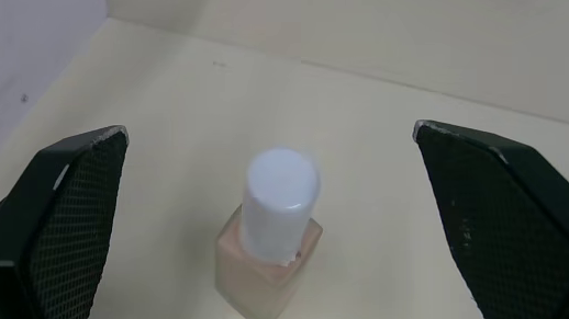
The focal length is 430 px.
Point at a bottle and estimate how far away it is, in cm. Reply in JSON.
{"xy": [266, 243], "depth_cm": 14.9}
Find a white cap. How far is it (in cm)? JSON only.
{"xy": [282, 185], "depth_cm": 13.3}
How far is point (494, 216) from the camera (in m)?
0.073
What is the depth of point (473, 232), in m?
0.079
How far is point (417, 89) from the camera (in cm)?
29.6
